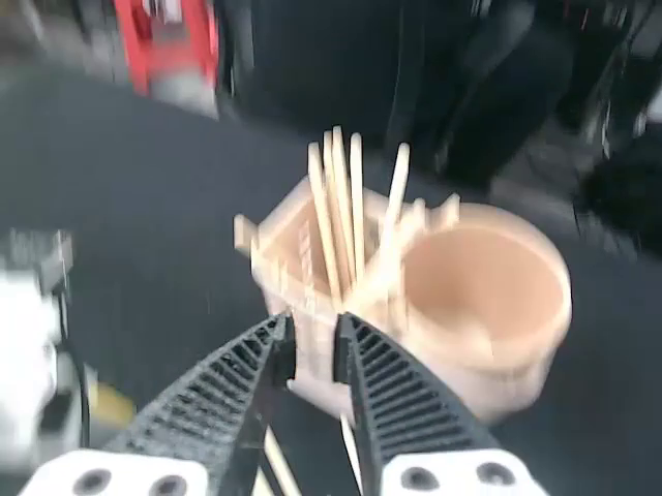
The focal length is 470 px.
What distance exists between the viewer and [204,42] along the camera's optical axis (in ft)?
5.085

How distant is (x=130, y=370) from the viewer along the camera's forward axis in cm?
36.1

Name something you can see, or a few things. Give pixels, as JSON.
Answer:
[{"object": "paper cup", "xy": [486, 295]}, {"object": "basket", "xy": [284, 262]}]

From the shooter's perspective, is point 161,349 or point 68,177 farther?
point 68,177

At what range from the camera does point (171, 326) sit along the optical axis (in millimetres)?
380

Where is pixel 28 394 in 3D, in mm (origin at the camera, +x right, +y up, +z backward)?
(-223, -115, -354)

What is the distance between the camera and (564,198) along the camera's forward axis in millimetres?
1294

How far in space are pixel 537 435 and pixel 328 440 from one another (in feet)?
0.478

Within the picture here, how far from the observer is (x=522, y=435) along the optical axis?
0.329m

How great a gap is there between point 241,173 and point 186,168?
0.057 meters

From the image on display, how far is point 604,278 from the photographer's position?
38.8 centimetres

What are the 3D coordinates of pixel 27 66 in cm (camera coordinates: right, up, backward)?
(-36.9, 21.7, -58.2)

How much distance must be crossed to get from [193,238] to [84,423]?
169mm

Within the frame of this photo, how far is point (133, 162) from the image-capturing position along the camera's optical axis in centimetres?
48.4

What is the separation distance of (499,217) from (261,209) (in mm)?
219

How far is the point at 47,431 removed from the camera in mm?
338

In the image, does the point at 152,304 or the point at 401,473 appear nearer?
the point at 401,473
